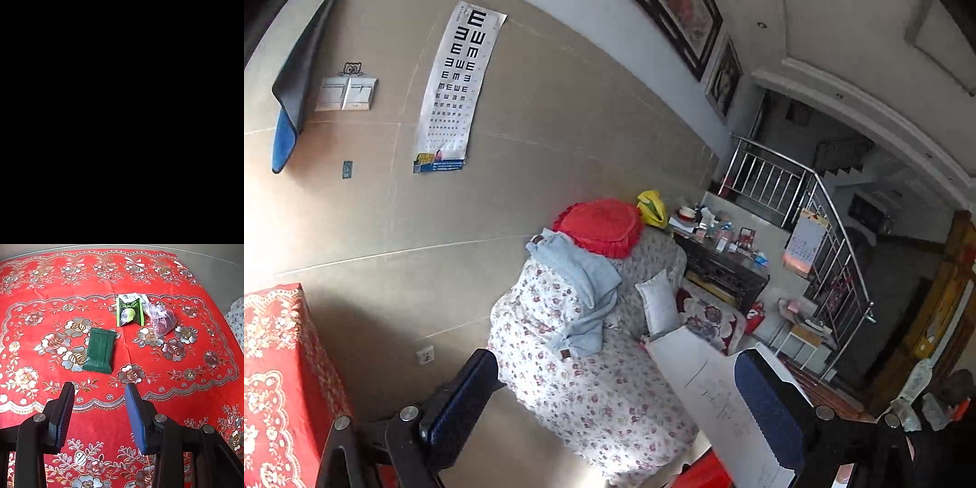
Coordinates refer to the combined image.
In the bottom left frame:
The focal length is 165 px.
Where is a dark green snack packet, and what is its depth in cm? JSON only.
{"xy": [100, 351], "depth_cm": 31.1}
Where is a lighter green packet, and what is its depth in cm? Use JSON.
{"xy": [129, 311], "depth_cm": 33.3}
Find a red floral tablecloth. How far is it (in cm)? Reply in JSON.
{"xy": [194, 401], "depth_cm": 26.8}
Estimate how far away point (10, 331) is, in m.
0.341
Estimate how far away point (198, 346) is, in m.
0.334
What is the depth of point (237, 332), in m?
0.958
